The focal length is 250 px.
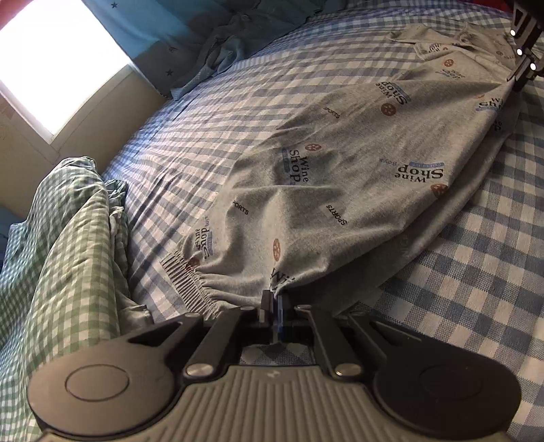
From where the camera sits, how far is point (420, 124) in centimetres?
20.3

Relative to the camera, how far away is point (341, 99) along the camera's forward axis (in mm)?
247

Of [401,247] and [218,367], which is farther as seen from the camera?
[401,247]

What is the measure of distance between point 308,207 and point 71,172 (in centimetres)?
55.9

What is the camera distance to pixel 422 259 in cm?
16.7

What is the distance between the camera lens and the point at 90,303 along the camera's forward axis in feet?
0.68

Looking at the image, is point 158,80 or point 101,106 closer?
point 101,106

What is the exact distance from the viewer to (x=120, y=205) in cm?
47.7

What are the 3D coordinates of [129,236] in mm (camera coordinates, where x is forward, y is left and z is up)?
(402, 259, -2)

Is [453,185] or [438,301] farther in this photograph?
[453,185]

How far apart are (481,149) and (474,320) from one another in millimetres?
163

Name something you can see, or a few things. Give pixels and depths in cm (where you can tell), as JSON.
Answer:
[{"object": "bright window", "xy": [58, 58]}, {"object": "green-and-white gingham duvet", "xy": [61, 245], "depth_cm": 28.8}, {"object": "rumpled blue cloth", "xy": [231, 41], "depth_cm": 79.5}]

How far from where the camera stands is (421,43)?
0.34 metres

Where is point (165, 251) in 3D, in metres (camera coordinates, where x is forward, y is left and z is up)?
(0.327, 0.149, -0.022)

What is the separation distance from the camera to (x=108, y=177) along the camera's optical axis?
2.518ft

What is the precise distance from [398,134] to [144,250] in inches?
14.65

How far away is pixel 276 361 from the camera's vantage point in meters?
0.18

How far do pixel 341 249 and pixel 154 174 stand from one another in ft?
1.57
